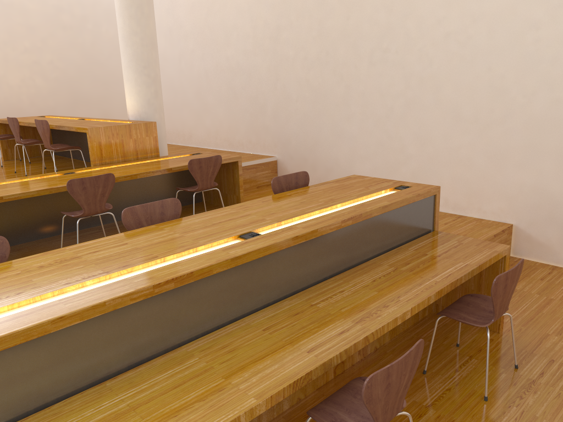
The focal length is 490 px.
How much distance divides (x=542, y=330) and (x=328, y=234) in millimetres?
1736

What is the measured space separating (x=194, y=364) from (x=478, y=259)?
5.97 ft

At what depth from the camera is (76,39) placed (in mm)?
8079

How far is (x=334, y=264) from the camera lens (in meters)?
2.73

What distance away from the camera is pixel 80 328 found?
1746 millimetres

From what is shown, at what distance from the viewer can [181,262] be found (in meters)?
2.14

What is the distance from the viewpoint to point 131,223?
9.12 feet

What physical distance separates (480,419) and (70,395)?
192 cm

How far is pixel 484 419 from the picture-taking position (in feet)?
7.99

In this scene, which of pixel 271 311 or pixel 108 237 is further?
pixel 108 237

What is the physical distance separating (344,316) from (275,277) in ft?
1.28

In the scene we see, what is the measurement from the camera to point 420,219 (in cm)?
333

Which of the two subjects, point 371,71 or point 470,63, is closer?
point 470,63

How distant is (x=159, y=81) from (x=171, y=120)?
8.59 ft

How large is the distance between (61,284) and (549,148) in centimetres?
396

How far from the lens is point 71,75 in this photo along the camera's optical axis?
26.6 feet

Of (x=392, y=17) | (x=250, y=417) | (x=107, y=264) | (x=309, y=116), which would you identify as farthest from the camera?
(x=309, y=116)

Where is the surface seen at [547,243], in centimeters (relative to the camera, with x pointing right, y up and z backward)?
(237, -29, -434)

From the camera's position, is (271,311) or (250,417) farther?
(271,311)

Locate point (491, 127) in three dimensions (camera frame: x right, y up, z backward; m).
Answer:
(1.93, 0.77, -4.49)

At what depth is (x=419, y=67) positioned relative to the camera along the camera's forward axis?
488cm

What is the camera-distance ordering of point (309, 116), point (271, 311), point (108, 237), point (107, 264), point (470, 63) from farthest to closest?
point (309, 116), point (470, 63), point (108, 237), point (271, 311), point (107, 264)

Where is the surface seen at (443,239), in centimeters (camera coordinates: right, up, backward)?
(109, -19, -327)
